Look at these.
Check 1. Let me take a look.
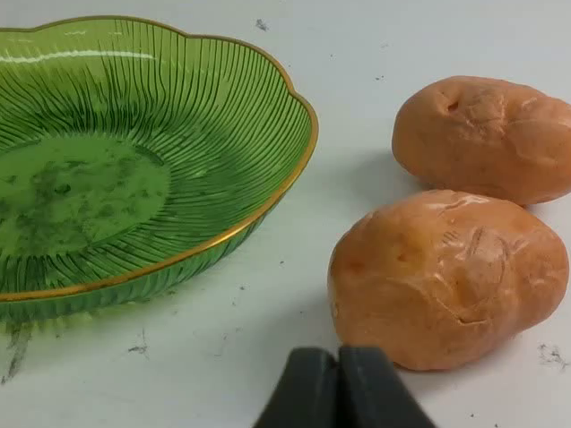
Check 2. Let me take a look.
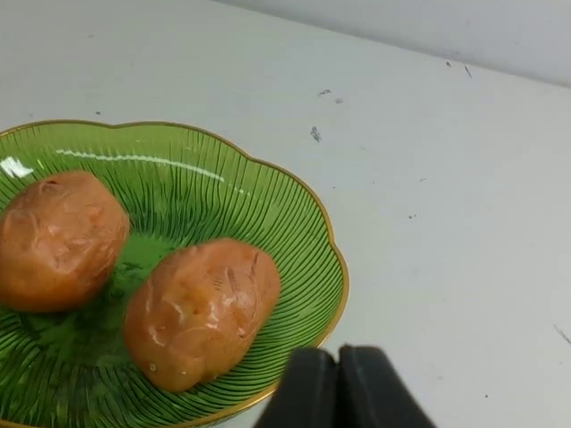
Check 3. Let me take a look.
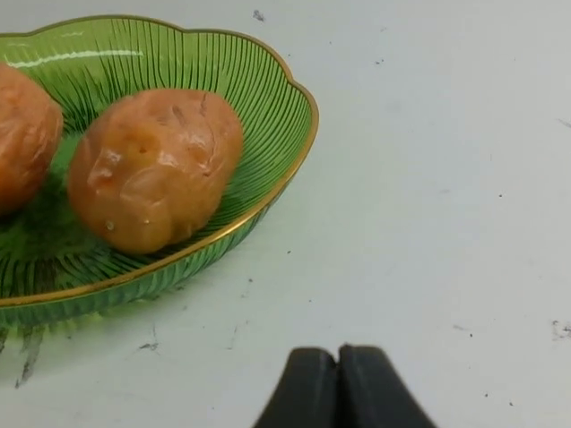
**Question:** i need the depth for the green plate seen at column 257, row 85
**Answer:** 17.4 inches.

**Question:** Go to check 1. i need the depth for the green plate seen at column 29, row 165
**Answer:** 16.8 inches.

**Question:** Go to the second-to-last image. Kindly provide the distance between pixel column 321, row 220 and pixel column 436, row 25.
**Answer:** 14.1 inches.

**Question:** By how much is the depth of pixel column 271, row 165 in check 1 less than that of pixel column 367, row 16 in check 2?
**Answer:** 15.1 inches.

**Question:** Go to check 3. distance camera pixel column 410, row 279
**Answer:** 13.7 inches.

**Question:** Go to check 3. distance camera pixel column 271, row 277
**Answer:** 13.9 inches.

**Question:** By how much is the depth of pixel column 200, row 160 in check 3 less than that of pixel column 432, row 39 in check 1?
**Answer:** 8.8 inches.

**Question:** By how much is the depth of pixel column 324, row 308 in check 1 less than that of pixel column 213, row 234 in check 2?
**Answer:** 6.7 inches.

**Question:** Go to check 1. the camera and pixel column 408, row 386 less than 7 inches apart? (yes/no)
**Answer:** No.

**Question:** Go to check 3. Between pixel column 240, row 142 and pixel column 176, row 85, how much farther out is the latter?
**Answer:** 3.7 inches.

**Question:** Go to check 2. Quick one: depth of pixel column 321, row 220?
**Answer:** 18.9 inches.

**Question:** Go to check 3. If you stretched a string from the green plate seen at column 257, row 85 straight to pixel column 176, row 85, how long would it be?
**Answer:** 2.2 inches.

